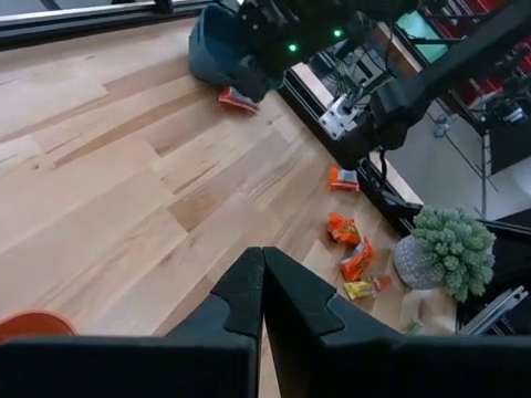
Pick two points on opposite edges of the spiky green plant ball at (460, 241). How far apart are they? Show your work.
True span ≈ 11.0 cm
Edges: (430, 274), (479, 222)
Apparent span = √((479 − 430)² + (274 − 222)²) = 71 px
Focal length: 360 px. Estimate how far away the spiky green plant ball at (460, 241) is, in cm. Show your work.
Depth = focal length × true span ÷ apparent span = 360 × 11.0 ÷ 71 = 55.8 cm
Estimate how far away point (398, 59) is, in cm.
147.8
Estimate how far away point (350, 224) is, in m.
0.57
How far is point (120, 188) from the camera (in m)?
0.38
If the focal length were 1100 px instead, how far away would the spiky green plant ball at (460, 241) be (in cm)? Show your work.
Depth = focal length × true span ÷ apparent span = 1100 × 11.0 ÷ 71 = 170.4 cm
